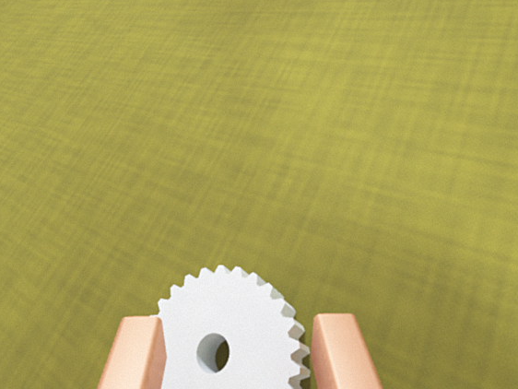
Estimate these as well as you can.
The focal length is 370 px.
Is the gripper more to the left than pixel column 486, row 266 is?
yes
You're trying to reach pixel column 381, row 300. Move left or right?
right
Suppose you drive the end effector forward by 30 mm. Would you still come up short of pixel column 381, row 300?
no
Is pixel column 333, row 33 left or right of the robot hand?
right
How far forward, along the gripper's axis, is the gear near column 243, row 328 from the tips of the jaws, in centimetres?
0.7
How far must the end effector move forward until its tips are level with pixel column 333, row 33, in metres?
0.128
